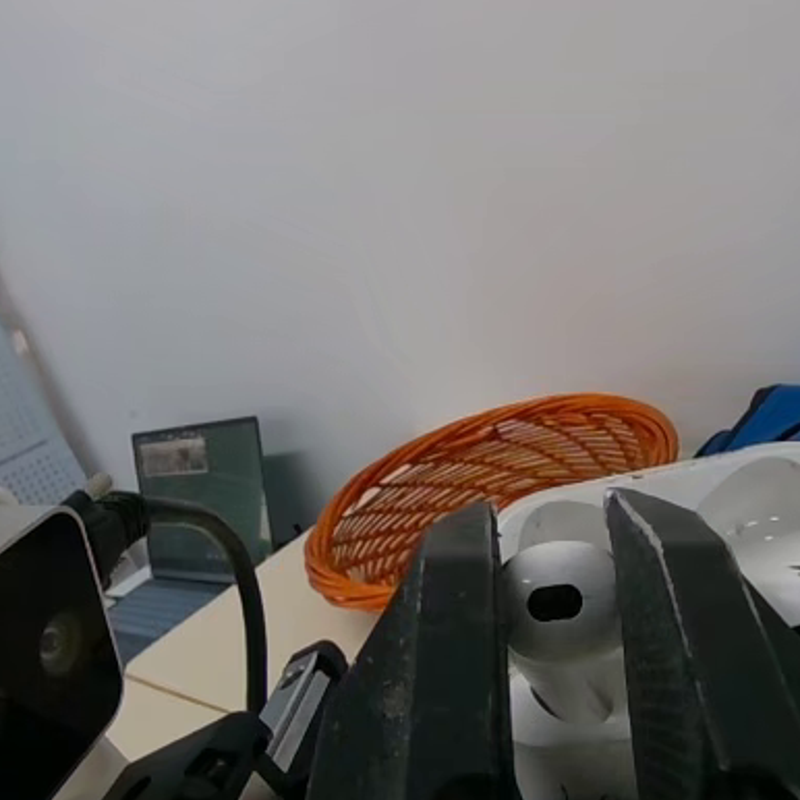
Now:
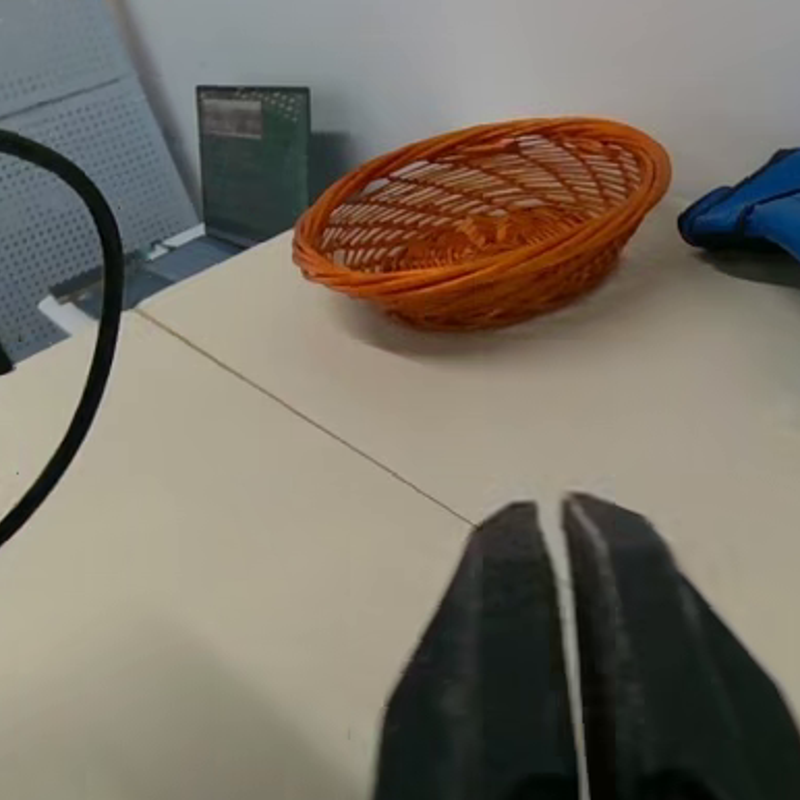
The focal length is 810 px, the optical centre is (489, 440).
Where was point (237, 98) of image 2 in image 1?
[178, 438]
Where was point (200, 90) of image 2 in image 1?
[135, 437]
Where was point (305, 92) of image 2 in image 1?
[253, 420]
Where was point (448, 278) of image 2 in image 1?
hidden
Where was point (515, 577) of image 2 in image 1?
on the gripper
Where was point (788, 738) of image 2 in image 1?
on the gripper
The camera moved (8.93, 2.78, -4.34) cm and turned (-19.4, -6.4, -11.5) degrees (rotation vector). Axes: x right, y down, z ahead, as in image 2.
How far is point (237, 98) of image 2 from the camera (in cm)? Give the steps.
Same point in image 1: (178, 438)
Lens distortion: small
With the camera's turn undone = (178, 438) rotated by (19.4, 6.4, 11.5) degrees = (295, 102)
Disparity in x = 295 - 237 = 58 px
Pixels from centre = 295 - 489 = -194 px
Depth = (focal length * move right - pixels from centre * move ahead) / disparity = (810 * 8.93 - (-194) * (-4.34)) / 58 = (7233.3 - 841.96) / 58 = 6391.34 / 58 = 110.2 cm
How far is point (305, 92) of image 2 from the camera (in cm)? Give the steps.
Same point in image 1: (253, 420)
Lens distortion: small
With the camera's turn undone = (253, 420) rotated by (19.4, 6.4, 11.5) degrees = (372, 96)
Disparity in x = 372 - 305 = 67 px
Pixels from centre = 372 - 489 = -117 px
Depth = (focal length * move right - pixels from centre * move ahead) / disparity = (810 * 8.93 - (-117) * (-4.34)) / 67 = (7233.3 - 507.78) / 67 = 6725.52 / 67 = 100.4 cm
